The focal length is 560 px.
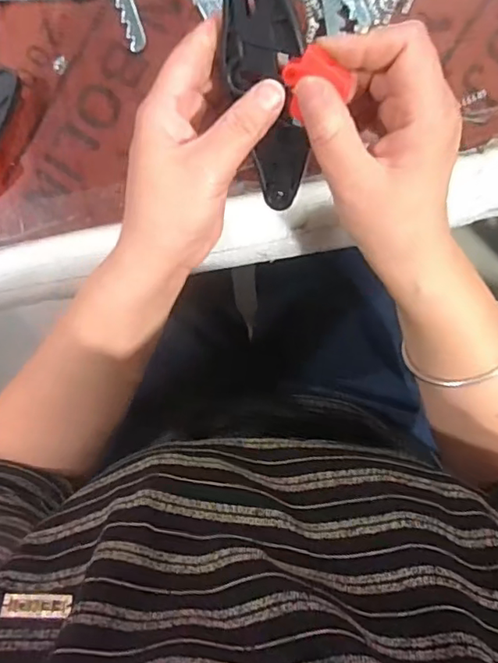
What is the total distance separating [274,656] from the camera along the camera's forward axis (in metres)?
0.225

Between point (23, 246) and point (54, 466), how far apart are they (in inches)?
6.36

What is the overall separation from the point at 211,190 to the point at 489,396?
20.3 centimetres

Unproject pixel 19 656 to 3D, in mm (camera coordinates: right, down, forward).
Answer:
(-88, 124, 203)

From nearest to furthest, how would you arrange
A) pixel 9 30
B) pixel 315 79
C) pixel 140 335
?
1. pixel 315 79
2. pixel 140 335
3. pixel 9 30

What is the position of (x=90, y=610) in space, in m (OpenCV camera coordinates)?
(-0.063, 0.111, 0.216)

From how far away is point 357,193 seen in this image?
28.2 centimetres

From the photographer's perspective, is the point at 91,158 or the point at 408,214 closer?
the point at 408,214

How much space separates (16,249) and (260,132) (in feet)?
0.690

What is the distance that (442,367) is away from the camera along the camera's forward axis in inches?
13.64

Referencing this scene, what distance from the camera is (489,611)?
0.229m

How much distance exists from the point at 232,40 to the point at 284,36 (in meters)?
0.025

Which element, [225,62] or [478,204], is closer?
[225,62]

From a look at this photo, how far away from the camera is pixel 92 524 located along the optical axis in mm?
258

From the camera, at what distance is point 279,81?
0.284 m

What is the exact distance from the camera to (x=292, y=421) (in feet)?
1.597

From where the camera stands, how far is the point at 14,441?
34.9cm

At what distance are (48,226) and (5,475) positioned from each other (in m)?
0.179

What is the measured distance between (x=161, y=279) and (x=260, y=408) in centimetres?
22.1

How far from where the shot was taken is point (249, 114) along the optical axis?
0.925 feet

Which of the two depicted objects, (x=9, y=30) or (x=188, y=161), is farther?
(x=9, y=30)

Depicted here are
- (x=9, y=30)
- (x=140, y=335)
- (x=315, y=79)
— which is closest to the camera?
(x=315, y=79)

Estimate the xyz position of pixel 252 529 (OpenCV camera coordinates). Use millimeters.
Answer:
(1, 96, 271)
